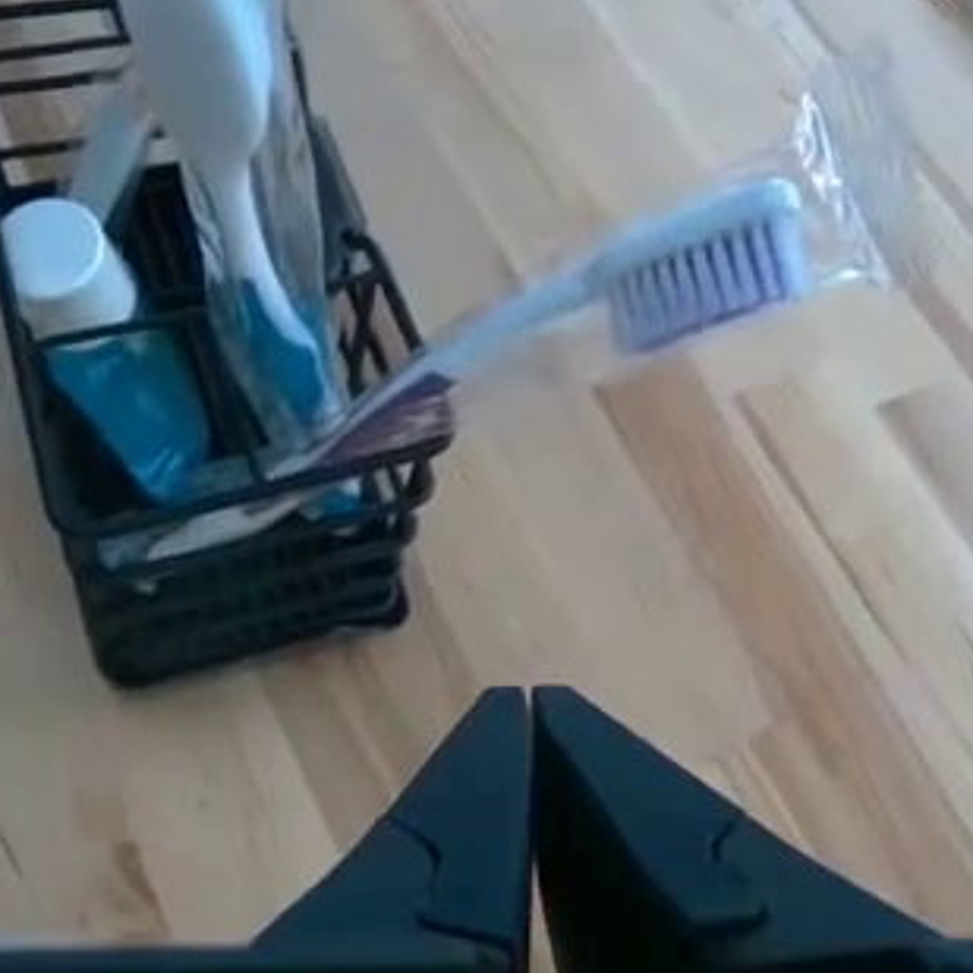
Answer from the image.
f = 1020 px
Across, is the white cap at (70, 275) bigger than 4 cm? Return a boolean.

false

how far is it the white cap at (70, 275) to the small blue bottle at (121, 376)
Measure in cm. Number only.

3.4

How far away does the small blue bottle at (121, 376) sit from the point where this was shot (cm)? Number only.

22.0

